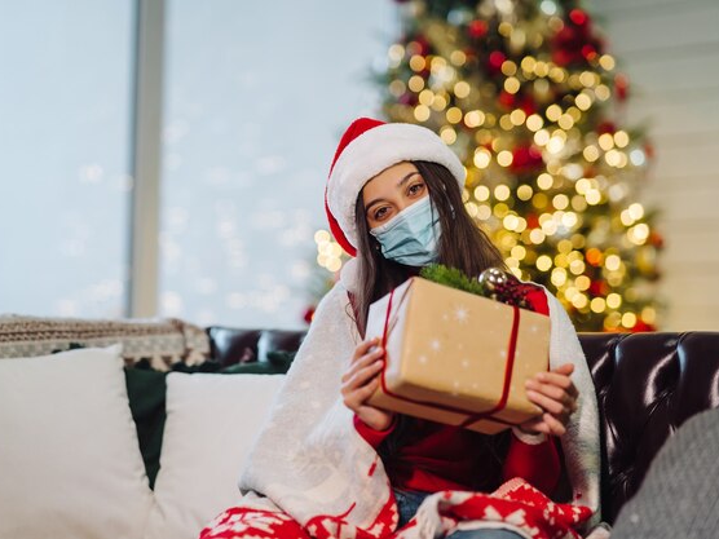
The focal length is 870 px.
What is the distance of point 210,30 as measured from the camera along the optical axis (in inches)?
163

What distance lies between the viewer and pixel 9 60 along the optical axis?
3.11 meters

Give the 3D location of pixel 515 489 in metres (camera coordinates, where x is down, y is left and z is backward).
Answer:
(0.36, -0.25, -1.40)

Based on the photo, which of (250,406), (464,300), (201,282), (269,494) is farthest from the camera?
(201,282)

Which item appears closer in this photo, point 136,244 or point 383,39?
point 136,244

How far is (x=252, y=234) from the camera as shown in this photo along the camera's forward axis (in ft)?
14.0

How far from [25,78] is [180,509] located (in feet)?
6.19

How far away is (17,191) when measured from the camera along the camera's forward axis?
10.3 feet

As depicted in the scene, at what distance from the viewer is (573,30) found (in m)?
4.09

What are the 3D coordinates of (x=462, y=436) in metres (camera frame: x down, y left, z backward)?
(0.29, -0.18, -1.54)

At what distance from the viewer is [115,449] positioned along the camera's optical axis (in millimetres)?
2031

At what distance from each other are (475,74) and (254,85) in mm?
1077

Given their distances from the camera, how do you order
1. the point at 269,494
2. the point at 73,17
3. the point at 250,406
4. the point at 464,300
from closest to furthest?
the point at 464,300 < the point at 269,494 < the point at 250,406 < the point at 73,17

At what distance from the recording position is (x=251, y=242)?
4.27m

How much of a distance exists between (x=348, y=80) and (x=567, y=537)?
3.43 m

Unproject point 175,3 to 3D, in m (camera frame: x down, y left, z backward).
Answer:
(-1.21, 0.84, -3.96)

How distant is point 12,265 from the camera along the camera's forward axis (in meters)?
3.10

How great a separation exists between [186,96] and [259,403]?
226 centimetres

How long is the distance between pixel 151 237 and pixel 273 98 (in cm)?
101

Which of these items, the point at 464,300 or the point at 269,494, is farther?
the point at 269,494

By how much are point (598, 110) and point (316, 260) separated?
5.07 ft

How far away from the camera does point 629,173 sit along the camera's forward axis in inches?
172
